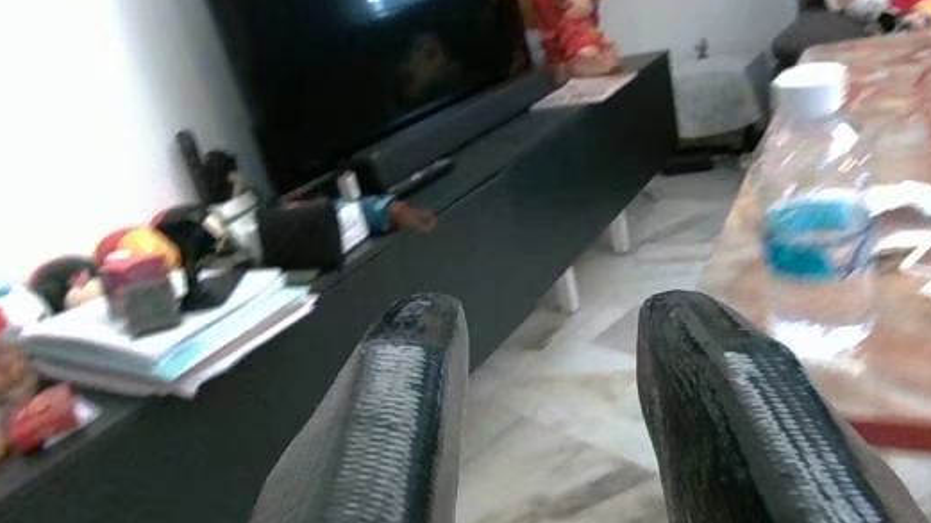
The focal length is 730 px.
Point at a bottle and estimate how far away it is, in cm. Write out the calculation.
Location: (810, 177)
Edge pixels: (807, 65), (821, 359)
Size in the image = sqrt((821 - 807)**2 + (359 - 65)**2) = 294 px
Real size ~ 13.7 cm
Depth = focal length * real size / size in the image = 730 * 13.7 / 294 = 34.0 cm
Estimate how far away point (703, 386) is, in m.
0.071
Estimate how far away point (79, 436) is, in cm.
77.6
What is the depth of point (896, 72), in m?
0.788
